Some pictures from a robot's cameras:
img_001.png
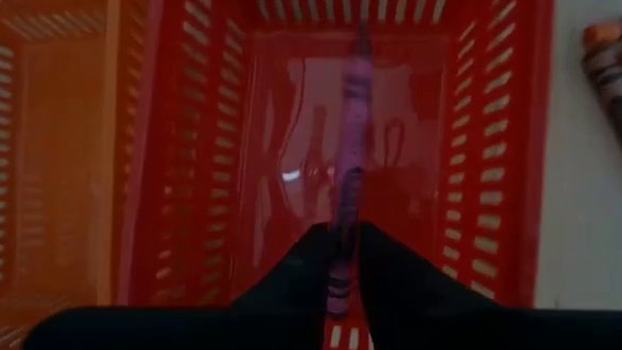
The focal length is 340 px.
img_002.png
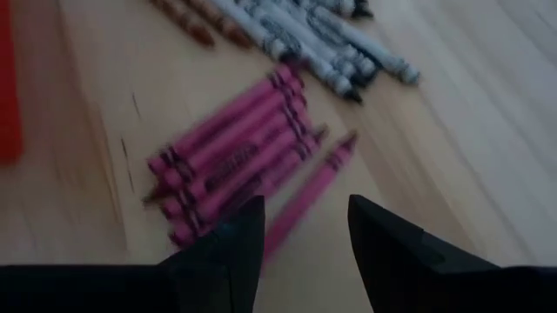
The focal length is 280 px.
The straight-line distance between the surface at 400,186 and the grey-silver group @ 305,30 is 95 mm.
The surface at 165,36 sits 150 mm from the camera.
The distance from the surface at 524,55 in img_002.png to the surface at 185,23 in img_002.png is 202 mm.
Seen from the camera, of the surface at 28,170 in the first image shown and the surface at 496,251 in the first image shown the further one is the surface at 28,170 in the first image shown.
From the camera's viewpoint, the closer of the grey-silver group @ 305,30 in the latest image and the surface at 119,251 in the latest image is the surface at 119,251 in the latest image.
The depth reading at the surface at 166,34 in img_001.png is 105 mm.
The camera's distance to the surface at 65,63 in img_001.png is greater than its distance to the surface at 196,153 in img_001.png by 49 mm.
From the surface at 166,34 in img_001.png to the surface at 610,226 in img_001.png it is 171 mm.
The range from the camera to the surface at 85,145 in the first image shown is 170 mm.
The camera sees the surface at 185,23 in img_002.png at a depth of 151 mm.
